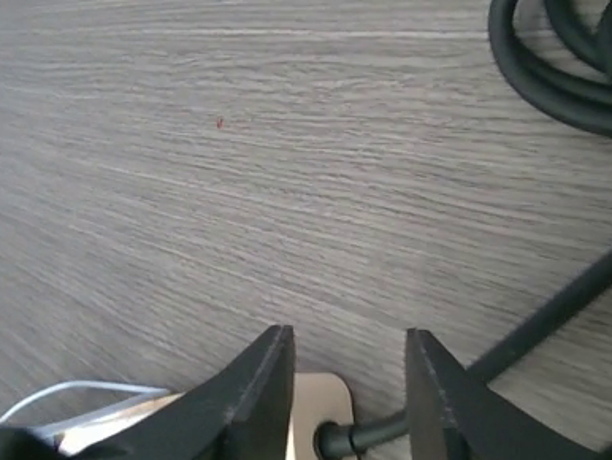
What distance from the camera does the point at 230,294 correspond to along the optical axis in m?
0.245

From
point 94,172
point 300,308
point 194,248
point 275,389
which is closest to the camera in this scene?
point 275,389

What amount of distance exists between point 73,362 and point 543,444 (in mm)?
295

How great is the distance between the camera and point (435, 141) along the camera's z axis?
18.8 centimetres

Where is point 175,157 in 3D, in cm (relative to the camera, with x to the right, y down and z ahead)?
(-5.8, -3.2, 28.4)

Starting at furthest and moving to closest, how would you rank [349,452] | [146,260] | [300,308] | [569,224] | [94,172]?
[94,172] → [146,260] → [300,308] → [349,452] → [569,224]

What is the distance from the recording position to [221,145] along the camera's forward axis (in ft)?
0.860

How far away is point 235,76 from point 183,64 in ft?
0.133

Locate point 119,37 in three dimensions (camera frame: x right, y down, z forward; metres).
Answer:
(-0.096, -0.099, 0.334)

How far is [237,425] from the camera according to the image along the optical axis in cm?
8.3

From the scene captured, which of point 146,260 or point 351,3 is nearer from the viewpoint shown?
point 351,3

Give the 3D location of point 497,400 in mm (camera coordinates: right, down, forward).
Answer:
(29, 26, 91)

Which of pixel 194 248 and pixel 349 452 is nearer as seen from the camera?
pixel 349 452

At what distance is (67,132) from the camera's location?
1.187 ft

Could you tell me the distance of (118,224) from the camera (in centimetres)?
31.0

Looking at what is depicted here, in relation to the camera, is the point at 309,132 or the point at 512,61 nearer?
the point at 512,61

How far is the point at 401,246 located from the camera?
0.191 meters

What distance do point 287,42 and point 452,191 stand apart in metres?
0.098

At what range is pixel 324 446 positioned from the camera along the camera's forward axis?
0.593 feet

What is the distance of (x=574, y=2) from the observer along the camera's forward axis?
160 millimetres

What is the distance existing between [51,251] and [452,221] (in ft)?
0.838

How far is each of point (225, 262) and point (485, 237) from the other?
114mm

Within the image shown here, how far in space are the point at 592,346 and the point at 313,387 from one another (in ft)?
0.273
